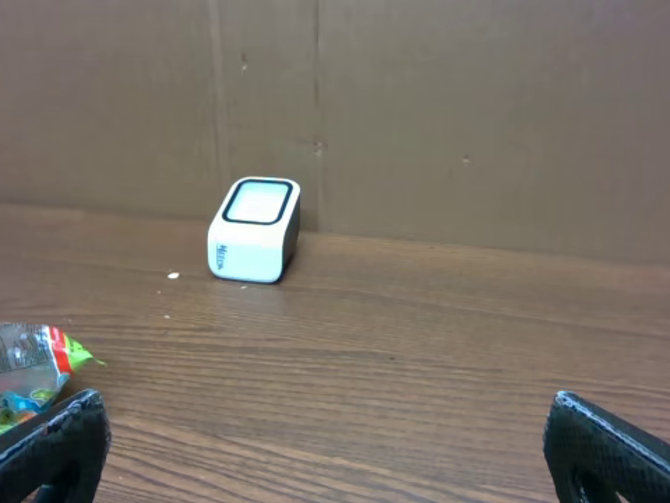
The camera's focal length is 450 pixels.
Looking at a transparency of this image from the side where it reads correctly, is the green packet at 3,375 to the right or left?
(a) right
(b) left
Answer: b
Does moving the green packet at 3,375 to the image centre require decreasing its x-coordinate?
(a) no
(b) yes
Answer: a
